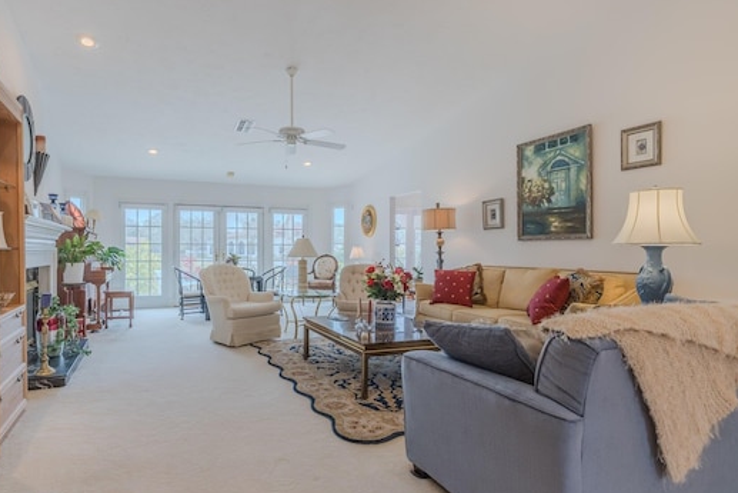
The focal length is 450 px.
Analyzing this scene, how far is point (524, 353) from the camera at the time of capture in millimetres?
1634

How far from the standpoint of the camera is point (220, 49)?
12.9ft

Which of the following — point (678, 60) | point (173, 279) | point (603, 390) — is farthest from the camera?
point (173, 279)

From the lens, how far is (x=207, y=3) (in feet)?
10.8

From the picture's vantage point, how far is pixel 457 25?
3.76m

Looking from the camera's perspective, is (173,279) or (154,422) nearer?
(154,422)

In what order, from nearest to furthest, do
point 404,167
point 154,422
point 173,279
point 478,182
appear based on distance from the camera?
point 154,422
point 478,182
point 404,167
point 173,279

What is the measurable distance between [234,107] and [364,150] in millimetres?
2454

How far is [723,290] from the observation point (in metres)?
3.30

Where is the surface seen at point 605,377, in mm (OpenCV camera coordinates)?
(706, 395, 1377)

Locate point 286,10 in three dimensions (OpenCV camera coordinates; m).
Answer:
(-0.62, -1.73, 3.42)

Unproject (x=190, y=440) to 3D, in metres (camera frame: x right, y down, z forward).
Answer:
(-1.01, 1.10, 2.46)

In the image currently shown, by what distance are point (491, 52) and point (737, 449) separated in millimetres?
3669

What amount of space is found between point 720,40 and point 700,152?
0.75 m

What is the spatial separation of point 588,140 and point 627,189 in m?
0.59

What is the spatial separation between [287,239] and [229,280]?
4.11 meters

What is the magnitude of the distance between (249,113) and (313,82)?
1179mm

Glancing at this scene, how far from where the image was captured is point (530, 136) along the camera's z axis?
4.91m

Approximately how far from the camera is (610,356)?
4.52 feet

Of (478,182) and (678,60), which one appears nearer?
(678,60)

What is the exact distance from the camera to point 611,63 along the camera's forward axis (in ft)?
13.5

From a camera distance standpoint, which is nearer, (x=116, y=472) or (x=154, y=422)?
(x=116, y=472)

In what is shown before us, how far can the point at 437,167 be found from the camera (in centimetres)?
633
